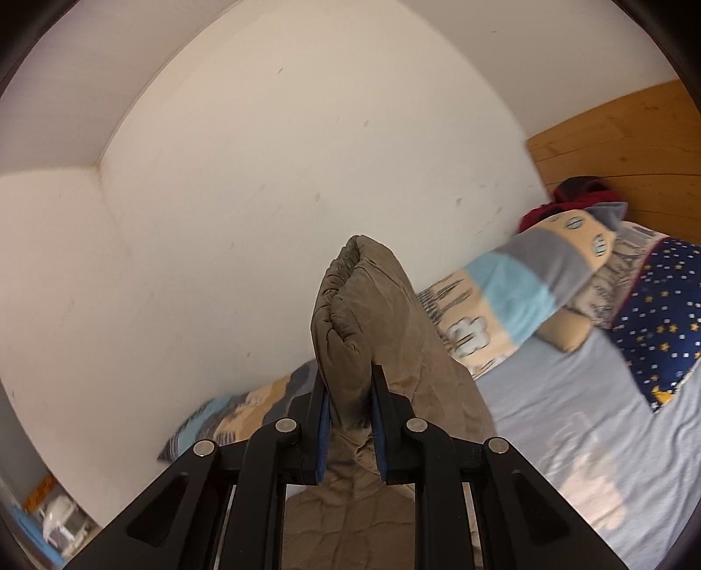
In the comparison between the spot at pixel (556, 383) and the spot at pixel (230, 308), the closer to the camera is the spot at pixel (556, 383).
From where the picture was taken, the spot at pixel (561, 338) is about 0.446 m away.
From where the picture was taken, the spot at pixel (294, 447) is about 0.068 m away.
From the look of it, the spot at pixel (155, 310) is 1.230 m from the camera.
The spot at pixel (465, 194) has a depth from the camera of 0.878 m.
